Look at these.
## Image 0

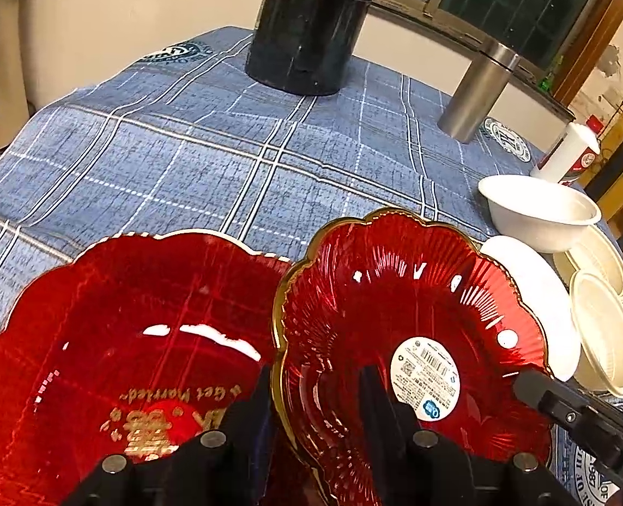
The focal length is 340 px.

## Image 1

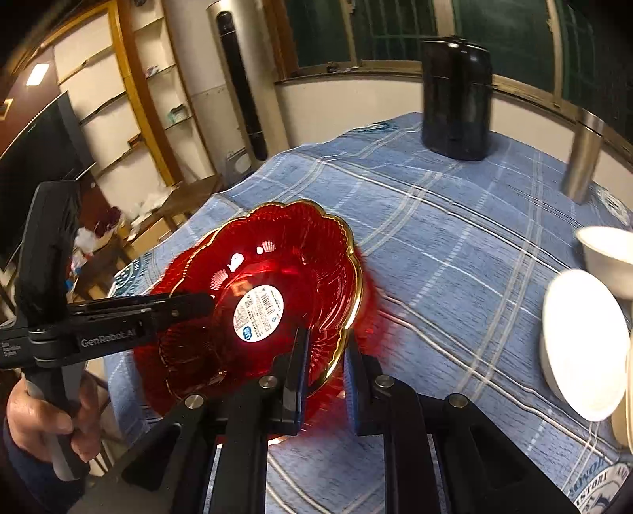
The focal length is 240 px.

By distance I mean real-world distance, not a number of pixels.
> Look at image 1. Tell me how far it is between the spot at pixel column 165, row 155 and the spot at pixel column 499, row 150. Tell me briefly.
approx 2026 millimeters
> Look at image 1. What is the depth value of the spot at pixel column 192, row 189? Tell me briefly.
It's about 1176 millimeters away.
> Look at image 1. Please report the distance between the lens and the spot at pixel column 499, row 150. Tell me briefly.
Somewhere near 379 millimeters.
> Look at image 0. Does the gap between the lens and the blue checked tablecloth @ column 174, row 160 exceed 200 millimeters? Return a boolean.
true
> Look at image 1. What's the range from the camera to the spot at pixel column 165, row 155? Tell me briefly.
That's 1440 millimeters.
